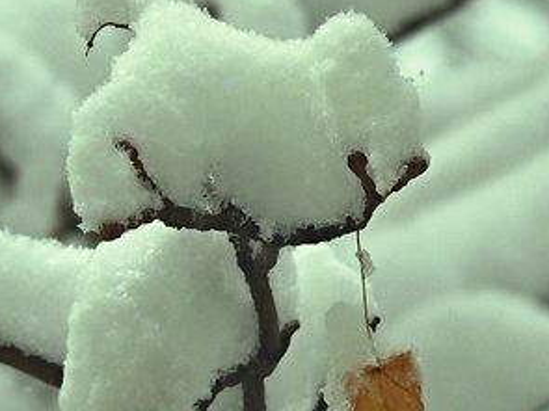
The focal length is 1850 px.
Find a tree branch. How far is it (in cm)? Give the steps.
Pixel: (244, 222)
Edge pixels: (99, 229), (427, 166)
Size in the image = √((427 − 99)² + (229 − 166)²) = 334 px
Actual size ≈ 11.1 cm
Depth = focal length × actual size ÷ size in the image = 1850 × 11.1 ÷ 334 = 61.5 cm
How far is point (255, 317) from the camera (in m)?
0.69
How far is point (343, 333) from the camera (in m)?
0.70
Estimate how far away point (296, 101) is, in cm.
62.7
